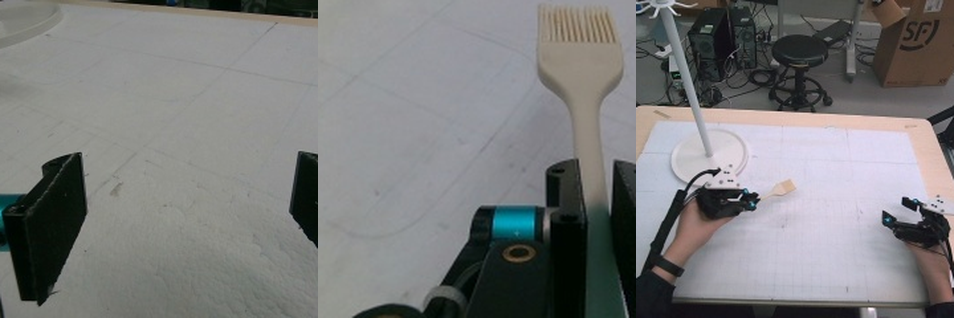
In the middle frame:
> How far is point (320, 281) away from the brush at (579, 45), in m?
My estimate is 0.144 meters.
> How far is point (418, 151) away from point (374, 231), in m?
My estimate is 0.047 meters.
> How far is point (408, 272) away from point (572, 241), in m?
My estimate is 0.112 meters.
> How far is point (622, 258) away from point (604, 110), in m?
My estimate is 0.140 meters.
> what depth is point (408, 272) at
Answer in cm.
17.0 centimeters from the camera.
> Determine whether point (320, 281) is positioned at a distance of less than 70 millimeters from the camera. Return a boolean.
false
